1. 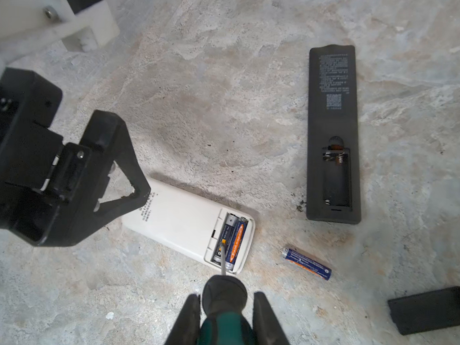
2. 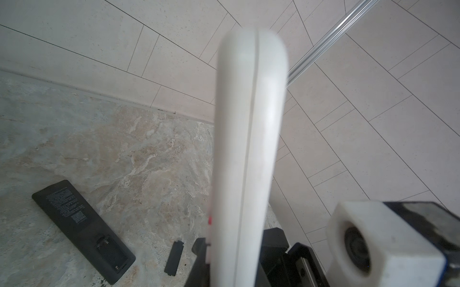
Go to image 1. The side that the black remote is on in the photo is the right.
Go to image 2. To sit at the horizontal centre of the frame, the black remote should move right.
